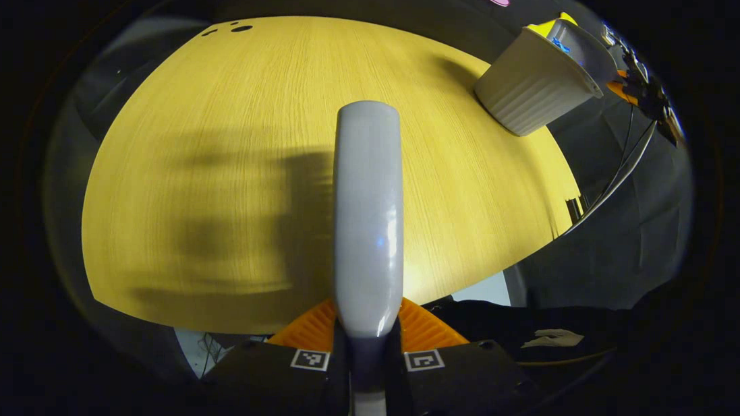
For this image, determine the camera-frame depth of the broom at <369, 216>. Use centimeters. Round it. 10cm
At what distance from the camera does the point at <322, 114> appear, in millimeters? 203mm
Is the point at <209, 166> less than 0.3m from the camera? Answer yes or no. yes
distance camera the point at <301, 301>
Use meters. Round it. 0.15m
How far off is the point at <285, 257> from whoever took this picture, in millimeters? 153mm
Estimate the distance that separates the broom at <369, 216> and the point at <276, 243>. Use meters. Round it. 0.10m
